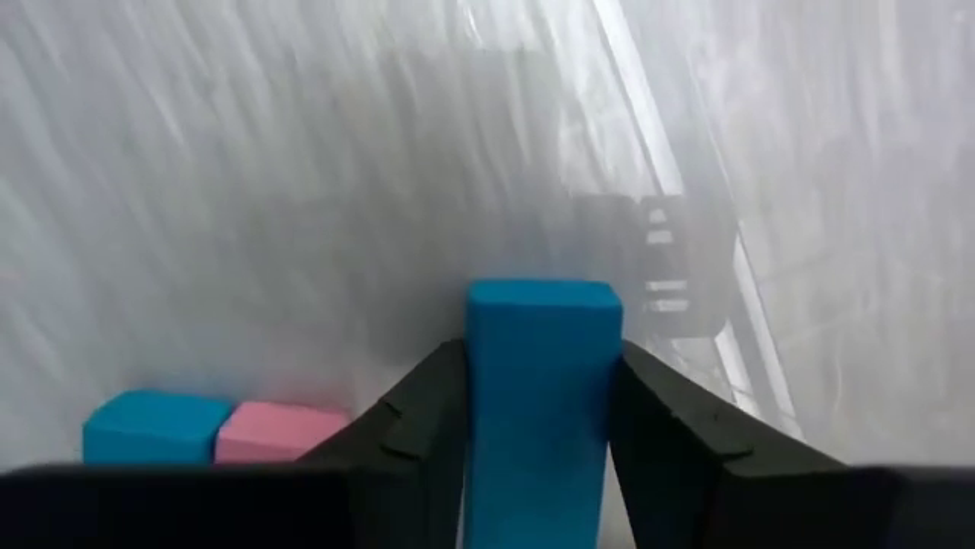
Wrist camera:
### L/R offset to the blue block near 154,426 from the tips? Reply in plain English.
Taken left-right from the claw, the blue block near 154,426 is located 3 inches left.

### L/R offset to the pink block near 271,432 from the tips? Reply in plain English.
Taken left-right from the claw, the pink block near 271,432 is located 2 inches left.

